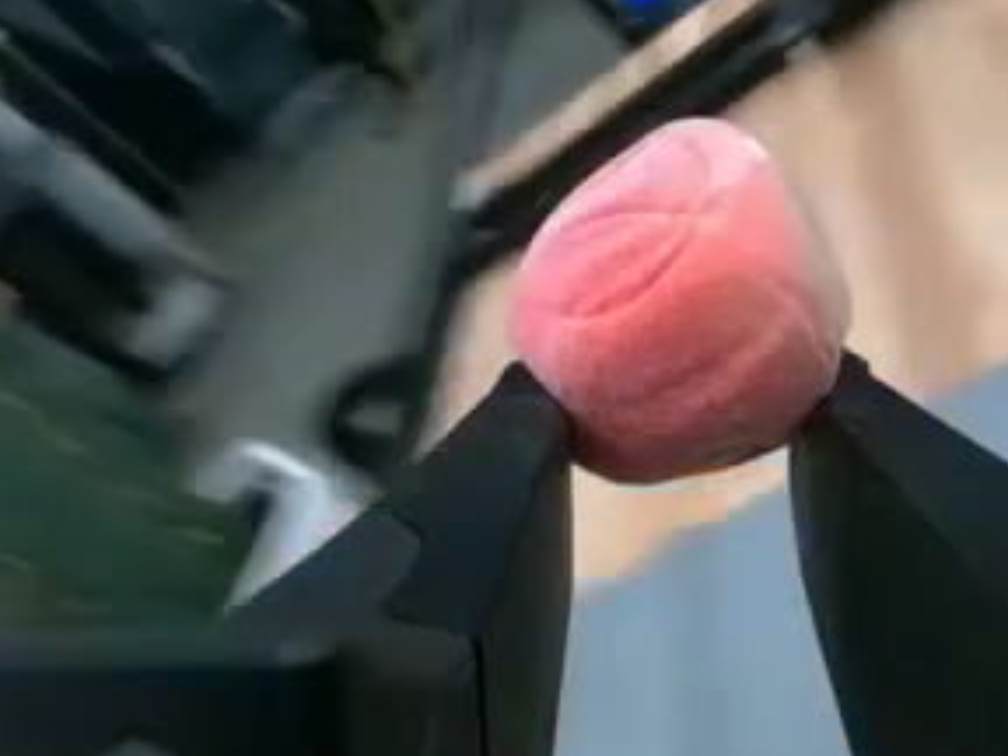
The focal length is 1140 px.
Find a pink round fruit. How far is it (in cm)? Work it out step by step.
Pixel: (684, 302)
Edge pixels: (546, 388), (814, 231)
Apparent span = √((814 - 546)² + (388 - 231)²) = 311 px
True span ≈ 2.8 cm
Depth = focal length · true span / apparent span = 1140 · 2.8 / 311 = 10.3 cm
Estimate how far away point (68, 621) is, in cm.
41.5
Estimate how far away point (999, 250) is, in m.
0.476
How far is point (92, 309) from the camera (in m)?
4.429
